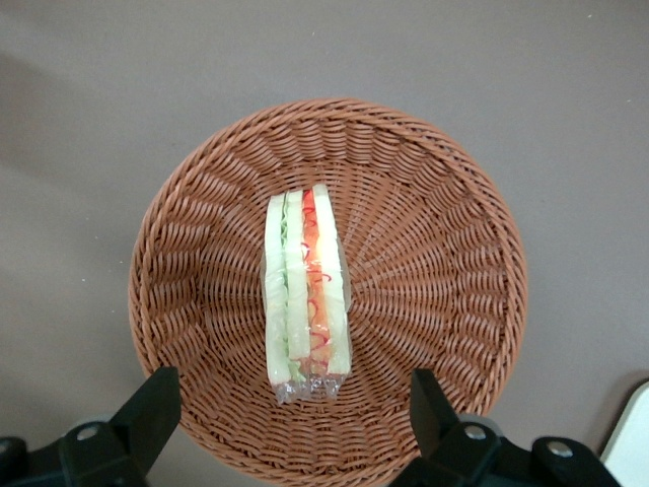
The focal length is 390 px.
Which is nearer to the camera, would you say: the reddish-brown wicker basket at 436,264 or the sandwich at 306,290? the sandwich
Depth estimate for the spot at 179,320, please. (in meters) About 0.313 m from the camera.
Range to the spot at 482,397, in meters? Looks like 0.291 m.
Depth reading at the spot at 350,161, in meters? It's roughly 0.322 m from the lens.
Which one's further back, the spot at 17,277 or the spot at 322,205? My answer is the spot at 17,277.
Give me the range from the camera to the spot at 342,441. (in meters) Roughly 0.321 m from the viewpoint.
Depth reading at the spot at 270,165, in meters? Approximately 0.313 m.
